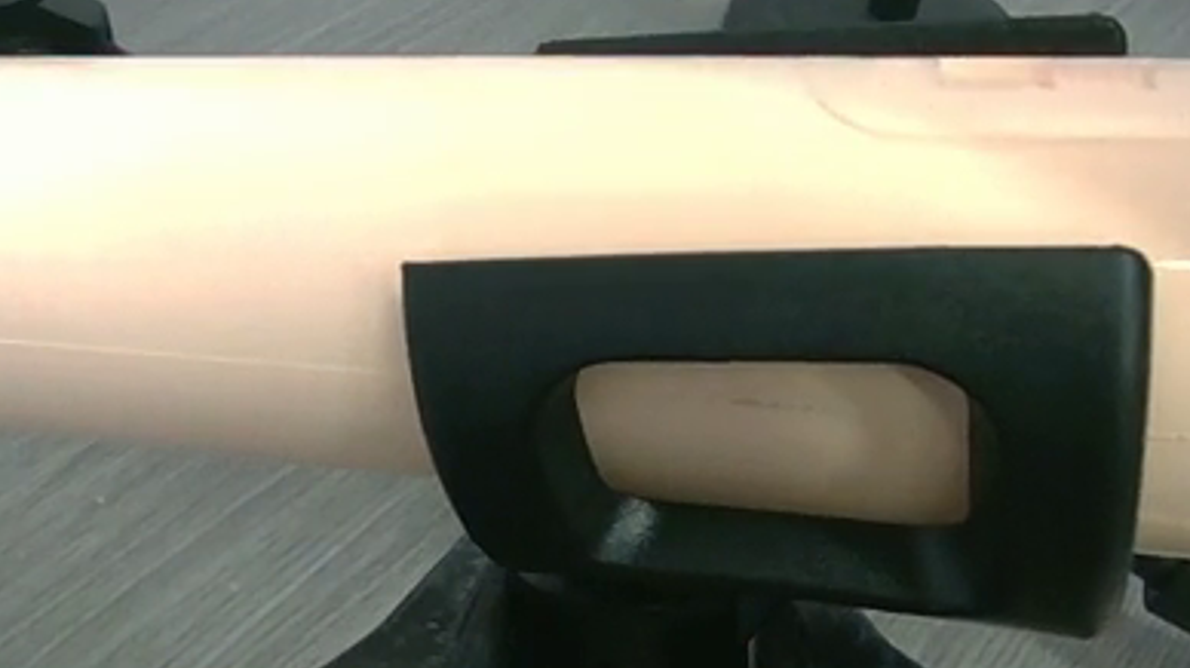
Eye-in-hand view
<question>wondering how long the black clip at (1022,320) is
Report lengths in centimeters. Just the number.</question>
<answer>4.3</answer>
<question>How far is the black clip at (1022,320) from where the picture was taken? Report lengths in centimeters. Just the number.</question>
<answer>7.3</answer>
